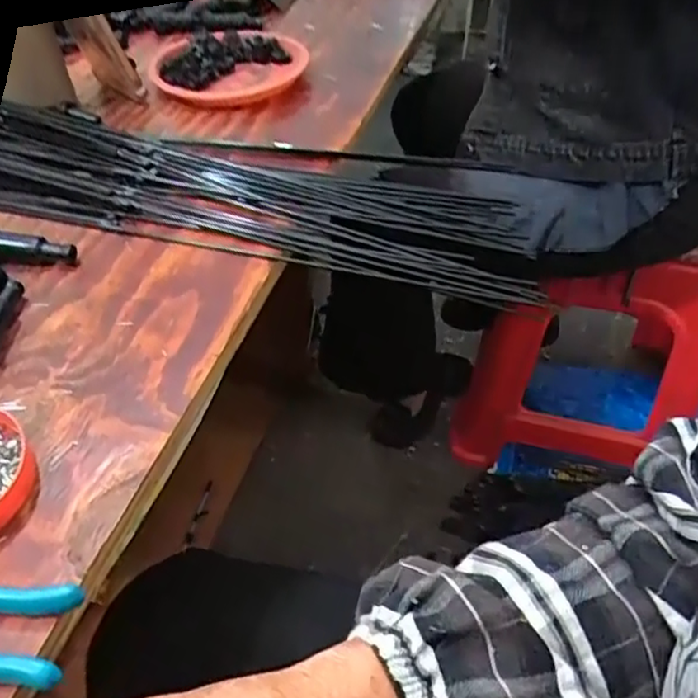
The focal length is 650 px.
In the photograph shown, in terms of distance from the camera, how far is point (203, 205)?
0.505 meters

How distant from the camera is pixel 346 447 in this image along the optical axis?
4.265ft

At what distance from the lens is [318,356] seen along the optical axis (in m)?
1.350

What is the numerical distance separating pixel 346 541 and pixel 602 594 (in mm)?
959

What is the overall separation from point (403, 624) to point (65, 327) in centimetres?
28.1

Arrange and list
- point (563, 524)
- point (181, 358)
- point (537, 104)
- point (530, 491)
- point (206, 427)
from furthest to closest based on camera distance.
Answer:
point (206, 427)
point (530, 491)
point (537, 104)
point (181, 358)
point (563, 524)

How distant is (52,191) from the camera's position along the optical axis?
0.512m

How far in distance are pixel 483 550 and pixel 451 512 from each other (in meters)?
0.920

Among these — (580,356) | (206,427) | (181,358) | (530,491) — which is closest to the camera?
(181,358)

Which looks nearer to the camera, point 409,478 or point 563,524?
point 563,524

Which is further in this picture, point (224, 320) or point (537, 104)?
point (537, 104)

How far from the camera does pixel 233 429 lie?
1275 millimetres

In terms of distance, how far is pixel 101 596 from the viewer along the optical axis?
1096 mm

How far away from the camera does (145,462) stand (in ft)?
1.111

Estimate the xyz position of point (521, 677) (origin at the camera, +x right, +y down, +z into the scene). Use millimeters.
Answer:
(63, 120, 240)

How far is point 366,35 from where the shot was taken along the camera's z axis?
2.754 feet

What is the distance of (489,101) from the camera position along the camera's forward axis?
0.839m

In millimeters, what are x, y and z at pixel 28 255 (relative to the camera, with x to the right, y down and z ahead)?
(-223, -65, 455)

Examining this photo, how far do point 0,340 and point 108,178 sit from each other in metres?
0.181

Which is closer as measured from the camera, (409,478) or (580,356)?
(409,478)

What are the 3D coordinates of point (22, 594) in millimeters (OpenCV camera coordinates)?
(-138, 104, 277)

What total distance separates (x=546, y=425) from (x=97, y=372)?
0.894 metres

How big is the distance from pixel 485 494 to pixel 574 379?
28.5 cm
